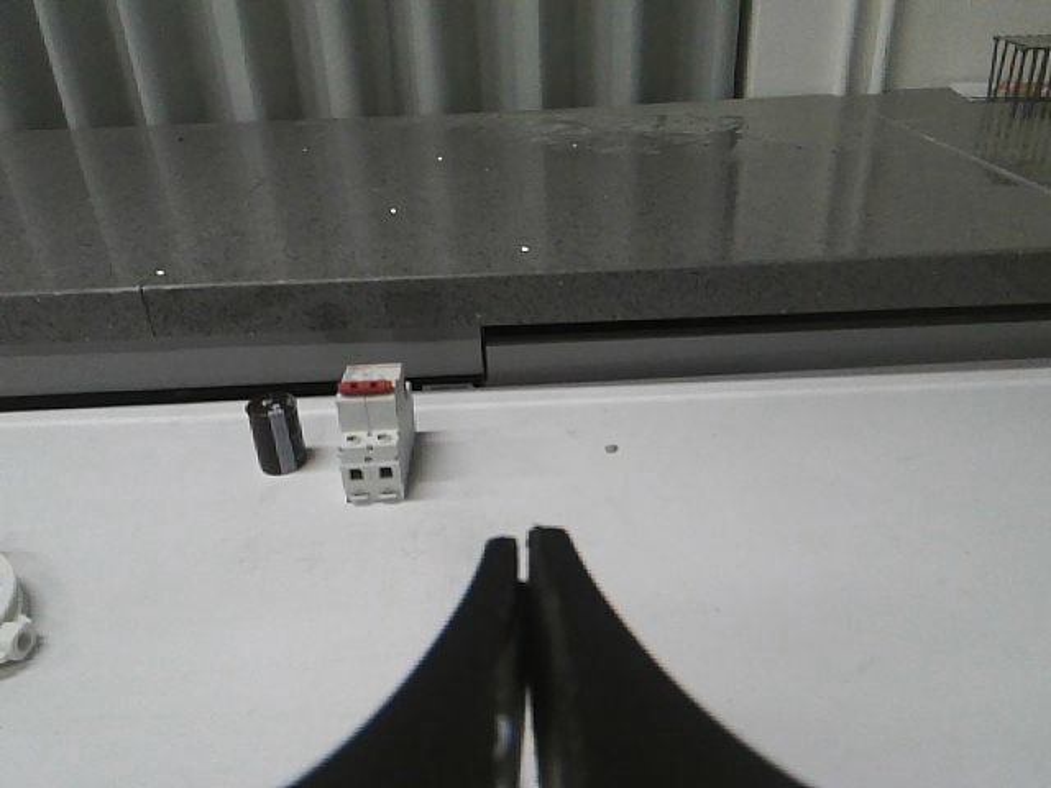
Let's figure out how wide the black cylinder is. 0.028 m
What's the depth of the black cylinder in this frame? 0.495 m
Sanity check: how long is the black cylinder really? 0.050 m
